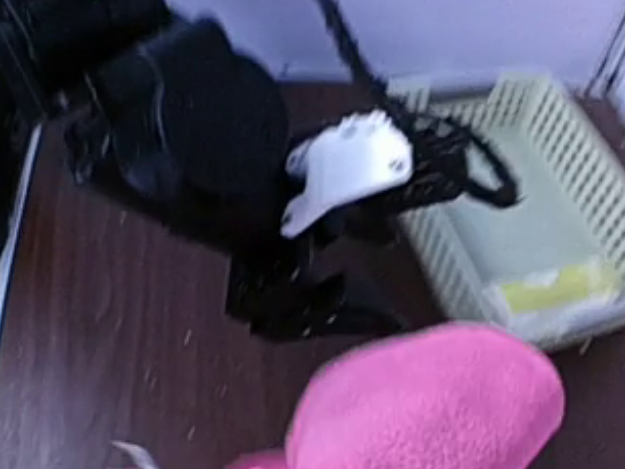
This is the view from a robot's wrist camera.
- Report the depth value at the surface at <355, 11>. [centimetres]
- ~81.7 centimetres
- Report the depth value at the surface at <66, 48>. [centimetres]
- ~29.7 centimetres
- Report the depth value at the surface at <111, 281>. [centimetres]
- ~60.4 centimetres
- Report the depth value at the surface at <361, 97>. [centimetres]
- ~81.3 centimetres
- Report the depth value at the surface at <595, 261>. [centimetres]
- ~61.2 centimetres
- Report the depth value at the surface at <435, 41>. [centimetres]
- ~85.6 centimetres
